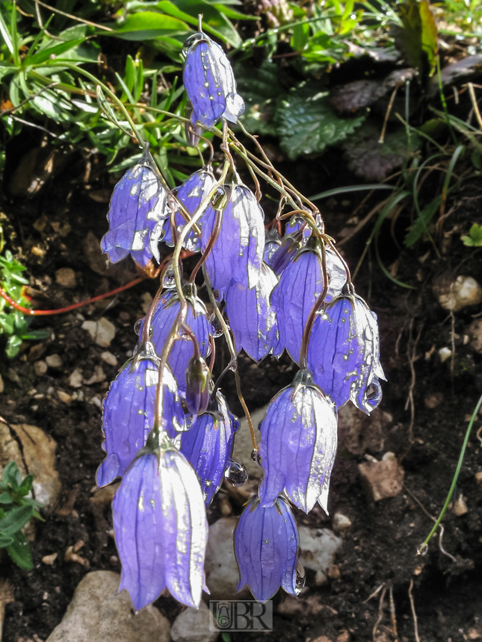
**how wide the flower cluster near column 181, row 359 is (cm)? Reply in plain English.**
The flower cluster near column 181, row 359 is roughly 3.0cm across.

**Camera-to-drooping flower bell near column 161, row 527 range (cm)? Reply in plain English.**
In camera coordinates, the drooping flower bell near column 161, row 527 has a depth of 8.0cm.

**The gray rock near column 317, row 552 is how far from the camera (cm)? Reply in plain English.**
Seen from the camera, the gray rock near column 317, row 552 lies at a depth of 12.4cm.

